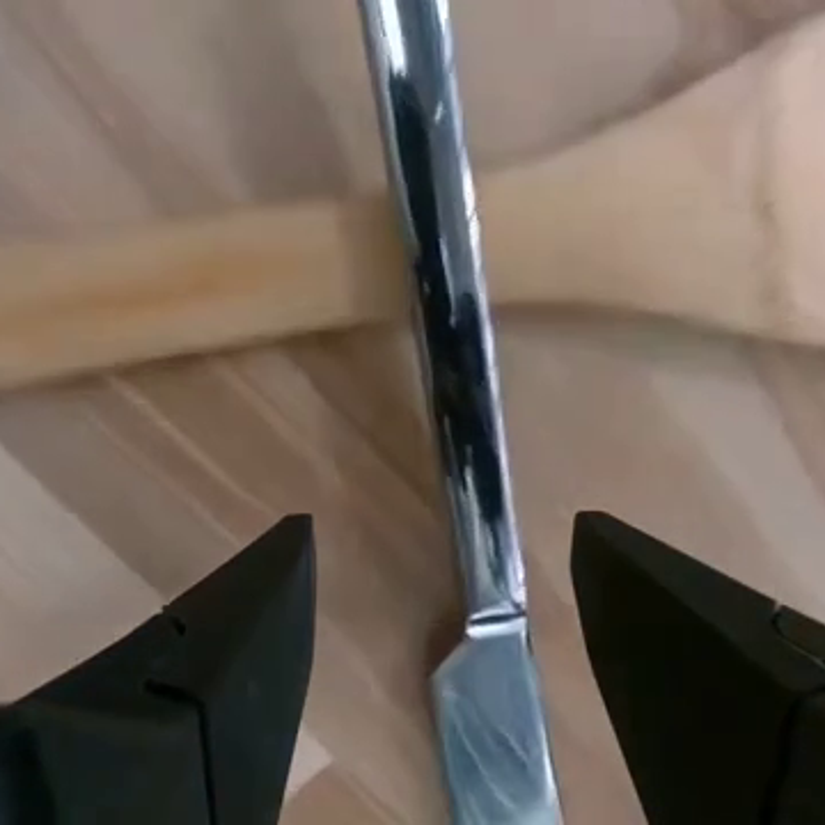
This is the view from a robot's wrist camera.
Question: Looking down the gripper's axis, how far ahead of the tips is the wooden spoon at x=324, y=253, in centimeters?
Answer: 1.7 cm

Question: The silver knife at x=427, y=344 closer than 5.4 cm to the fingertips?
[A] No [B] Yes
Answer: [B]

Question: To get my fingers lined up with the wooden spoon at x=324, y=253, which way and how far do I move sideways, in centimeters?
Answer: 2.0 cm left

